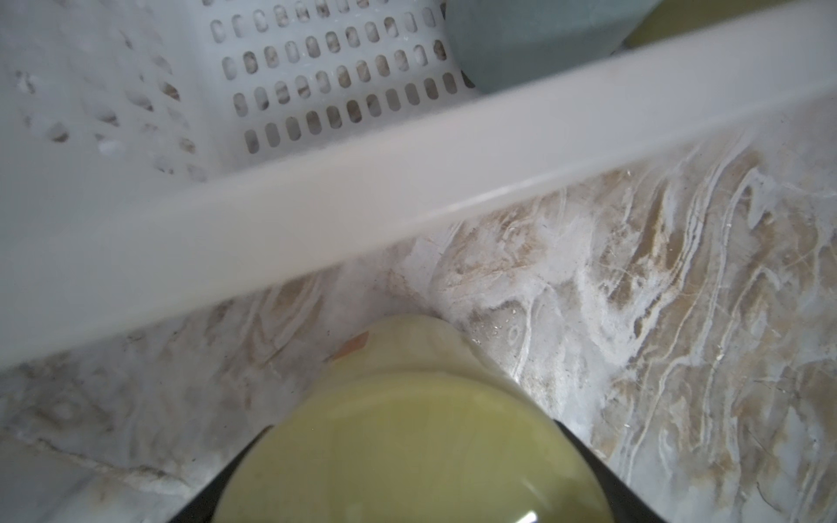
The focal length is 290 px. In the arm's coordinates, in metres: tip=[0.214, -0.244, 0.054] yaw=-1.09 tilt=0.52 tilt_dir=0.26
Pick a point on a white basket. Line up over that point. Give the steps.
White basket: at (193, 84)
Where the gripper would land: (403, 389)
Gap right in the image ≈ -0.087 m
Gap up in the image ≈ 0.123 m
Image right, in the arm's axes = (cos(yaw), sin(yaw)) = (cos(-1.09), sin(-1.09)) = (0.462, -0.887)
Image up, in the arm's axes = (-sin(yaw), cos(yaw)) = (0.887, 0.462)
Move = gap right · image right + gap up · image up = -0.087 · (0.462, -0.887) + 0.123 · (0.887, 0.462) = (0.069, 0.134) m
Target = tip + move = (0.214, -0.244) + (0.069, 0.134) = (0.283, -0.110) m
Distance to move = √(0.069² + 0.134²) = 0.151 m
Lined up before the move (within 0.02 m)? 0.151 ≥ 0.02, so no
